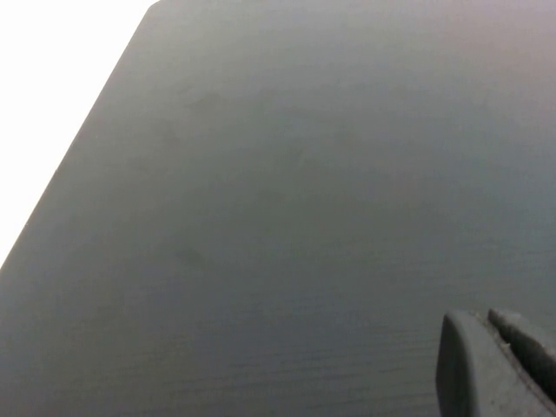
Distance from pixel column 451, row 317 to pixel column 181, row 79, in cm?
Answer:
30.8 cm
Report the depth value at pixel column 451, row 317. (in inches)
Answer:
4.3 in
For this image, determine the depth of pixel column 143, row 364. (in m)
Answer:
0.185 m
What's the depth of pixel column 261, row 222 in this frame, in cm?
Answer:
23.9 cm
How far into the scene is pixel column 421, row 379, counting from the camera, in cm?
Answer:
16.9 cm
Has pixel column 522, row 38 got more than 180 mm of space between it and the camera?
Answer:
yes
